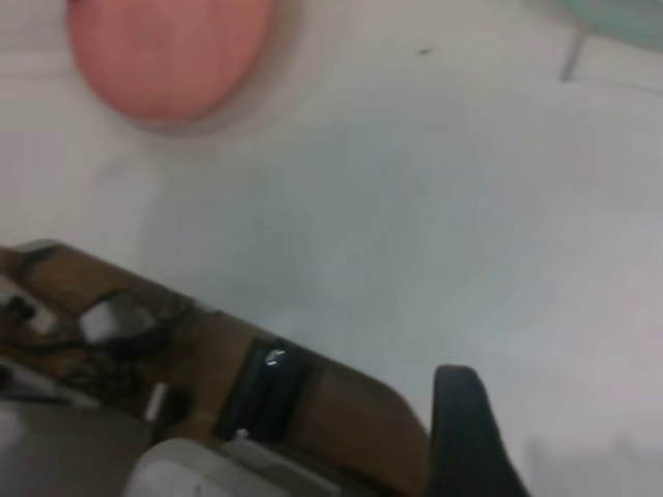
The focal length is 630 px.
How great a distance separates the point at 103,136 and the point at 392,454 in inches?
38.00

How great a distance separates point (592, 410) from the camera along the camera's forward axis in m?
0.380

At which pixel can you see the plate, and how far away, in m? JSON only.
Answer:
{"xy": [166, 52], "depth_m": 0.538}

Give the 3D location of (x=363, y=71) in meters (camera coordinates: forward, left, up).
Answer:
(0.495, -0.029, 0.142)

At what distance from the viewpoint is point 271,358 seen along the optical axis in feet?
4.539

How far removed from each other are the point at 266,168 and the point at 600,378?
0.280 m

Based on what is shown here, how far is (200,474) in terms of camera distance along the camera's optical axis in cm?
78.3

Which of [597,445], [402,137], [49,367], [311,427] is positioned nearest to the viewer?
[597,445]

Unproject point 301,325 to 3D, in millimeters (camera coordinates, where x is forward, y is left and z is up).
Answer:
(453, 17, -52)

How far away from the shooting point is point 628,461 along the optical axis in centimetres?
36.7

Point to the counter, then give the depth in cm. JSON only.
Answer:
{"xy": [414, 207], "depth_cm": 45.0}

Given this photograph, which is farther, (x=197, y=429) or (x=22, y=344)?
(x=22, y=344)

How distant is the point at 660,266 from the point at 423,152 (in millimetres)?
172

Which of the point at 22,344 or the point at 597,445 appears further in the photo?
the point at 22,344

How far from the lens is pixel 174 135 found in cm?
53.4

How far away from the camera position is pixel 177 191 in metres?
0.518

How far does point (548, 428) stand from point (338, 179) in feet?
0.735

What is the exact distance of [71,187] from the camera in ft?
1.811

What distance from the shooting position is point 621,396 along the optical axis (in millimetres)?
378
